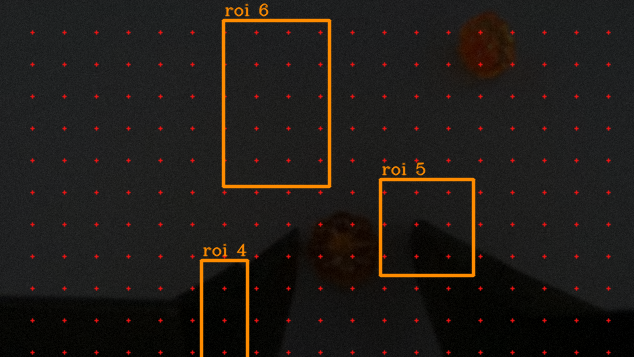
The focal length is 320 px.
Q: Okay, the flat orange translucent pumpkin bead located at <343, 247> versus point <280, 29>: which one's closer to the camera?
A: The flat orange translucent pumpkin bead located at <343, 247>.
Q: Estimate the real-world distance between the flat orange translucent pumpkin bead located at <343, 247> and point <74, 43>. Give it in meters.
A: Roughly 0.136 m.
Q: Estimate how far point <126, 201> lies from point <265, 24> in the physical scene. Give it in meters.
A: Roughly 0.087 m.
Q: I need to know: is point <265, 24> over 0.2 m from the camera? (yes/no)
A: No.
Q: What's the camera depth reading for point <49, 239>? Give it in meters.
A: Roughly 0.110 m.
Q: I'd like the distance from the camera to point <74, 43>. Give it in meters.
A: Roughly 0.130 m.
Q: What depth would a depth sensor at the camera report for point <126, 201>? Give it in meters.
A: Roughly 0.113 m.
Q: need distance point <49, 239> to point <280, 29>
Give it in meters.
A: Roughly 0.115 m.
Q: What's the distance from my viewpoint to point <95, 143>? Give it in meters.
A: Roughly 0.119 m.
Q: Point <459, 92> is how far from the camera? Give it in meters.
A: Roughly 0.122 m.
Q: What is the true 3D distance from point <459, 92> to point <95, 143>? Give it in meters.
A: Roughly 0.139 m.
